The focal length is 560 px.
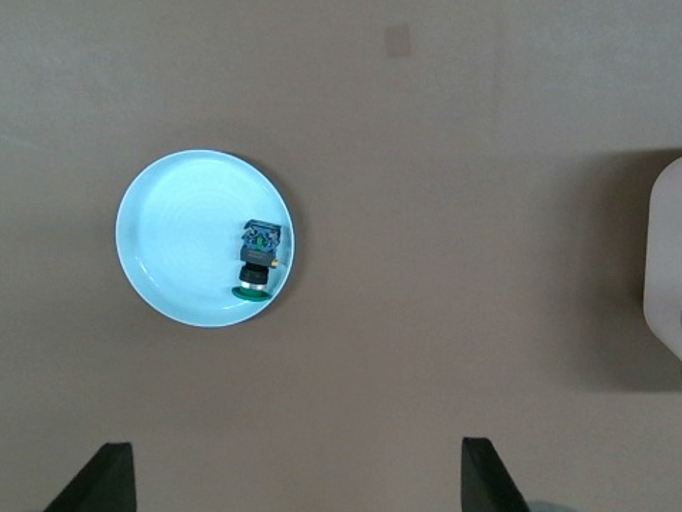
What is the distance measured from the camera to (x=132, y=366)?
2.029 feet

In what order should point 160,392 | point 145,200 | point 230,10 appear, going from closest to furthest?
point 230,10 → point 145,200 → point 160,392

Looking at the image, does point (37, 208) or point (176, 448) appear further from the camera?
point (176, 448)

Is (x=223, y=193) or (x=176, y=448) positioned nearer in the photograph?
(x=223, y=193)

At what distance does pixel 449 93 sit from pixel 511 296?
216 mm

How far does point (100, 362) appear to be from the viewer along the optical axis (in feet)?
2.031

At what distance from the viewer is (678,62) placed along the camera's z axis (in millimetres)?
517

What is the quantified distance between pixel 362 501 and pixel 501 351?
0.778 feet

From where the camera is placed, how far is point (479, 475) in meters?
0.130

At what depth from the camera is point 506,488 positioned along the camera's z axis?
123mm

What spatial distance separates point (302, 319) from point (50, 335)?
0.284m

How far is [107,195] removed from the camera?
57.5 cm

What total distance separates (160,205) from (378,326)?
26.1 centimetres

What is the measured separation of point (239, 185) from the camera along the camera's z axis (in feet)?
1.848

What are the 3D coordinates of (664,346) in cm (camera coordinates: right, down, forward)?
(33.8, 9.5, 58.1)

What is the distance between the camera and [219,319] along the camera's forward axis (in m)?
0.584

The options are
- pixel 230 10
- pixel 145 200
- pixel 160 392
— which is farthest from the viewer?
pixel 160 392

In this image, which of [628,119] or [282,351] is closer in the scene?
[628,119]

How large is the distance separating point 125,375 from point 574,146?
535 mm

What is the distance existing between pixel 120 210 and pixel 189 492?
0.339 metres

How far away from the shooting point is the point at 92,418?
2.085 ft

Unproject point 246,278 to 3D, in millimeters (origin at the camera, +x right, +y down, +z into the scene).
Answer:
(-95, 22, 557)

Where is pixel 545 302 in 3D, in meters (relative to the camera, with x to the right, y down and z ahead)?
(0.212, 0.048, 0.577)
